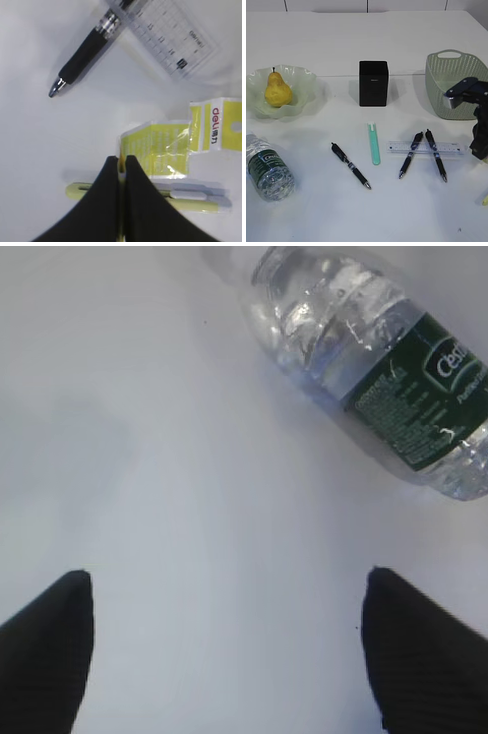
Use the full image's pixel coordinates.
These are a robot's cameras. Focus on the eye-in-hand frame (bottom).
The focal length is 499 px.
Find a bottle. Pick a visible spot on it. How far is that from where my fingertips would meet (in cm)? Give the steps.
Where the fingertips would meet: pixel (227, 605), depth ≈ 12.0 cm
Bottle: pixel (392, 378), depth ≈ 23.3 cm
Forward = object depth - fingertip depth = 23.3 - 12.0 = 11.3 cm
Right of the fingertips ≈ 7.9 cm
Down from the fingertips ≈ -7.6 cm
Total distance = √(forward² + right² + down²) = √(11.3² + 7.9² + (-7.6)²) = 15.7 cm
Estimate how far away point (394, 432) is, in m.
0.24
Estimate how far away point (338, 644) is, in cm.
28.7
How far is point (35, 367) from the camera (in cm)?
29.4
